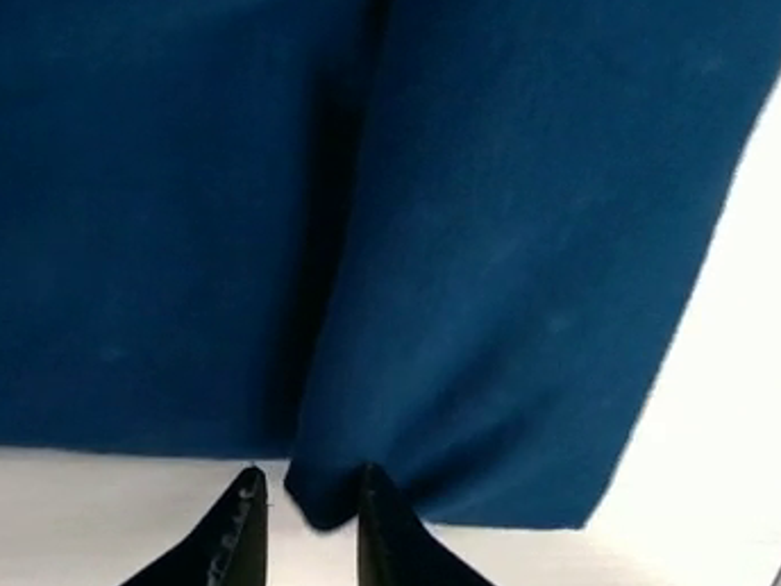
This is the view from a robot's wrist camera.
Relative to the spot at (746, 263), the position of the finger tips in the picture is lower.
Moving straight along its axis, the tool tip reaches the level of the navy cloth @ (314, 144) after 3.3 cm.
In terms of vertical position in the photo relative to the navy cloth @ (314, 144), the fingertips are further down.
